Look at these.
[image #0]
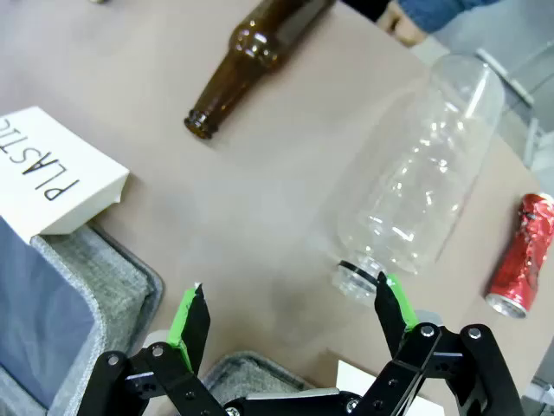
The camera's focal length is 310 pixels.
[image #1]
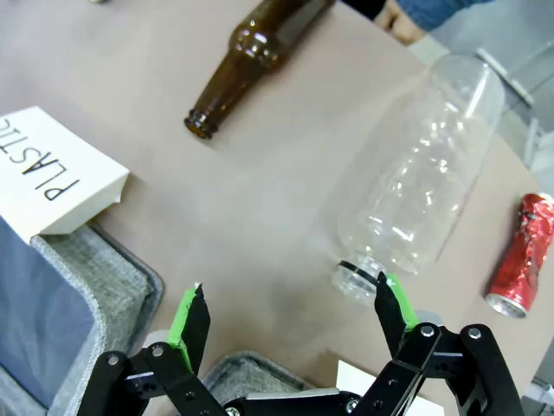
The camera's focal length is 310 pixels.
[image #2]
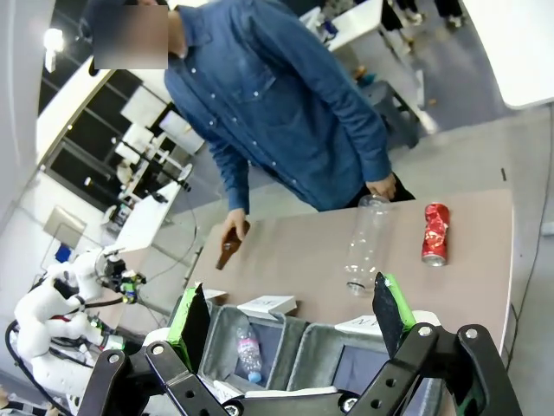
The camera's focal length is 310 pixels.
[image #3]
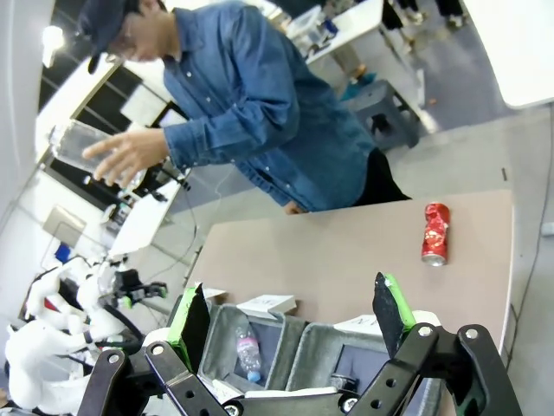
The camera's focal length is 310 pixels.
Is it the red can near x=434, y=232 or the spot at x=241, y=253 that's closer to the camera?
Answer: red can near x=434, y=232
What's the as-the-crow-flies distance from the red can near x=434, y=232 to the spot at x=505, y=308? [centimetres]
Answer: 21.3
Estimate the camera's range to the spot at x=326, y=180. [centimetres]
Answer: 87.2
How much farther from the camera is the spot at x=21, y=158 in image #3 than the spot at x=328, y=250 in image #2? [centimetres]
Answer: 249.1
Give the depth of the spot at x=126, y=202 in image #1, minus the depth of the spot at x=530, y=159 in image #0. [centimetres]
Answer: -109.9
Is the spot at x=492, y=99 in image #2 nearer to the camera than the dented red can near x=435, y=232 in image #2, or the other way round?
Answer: dented red can near x=435, y=232 in image #2
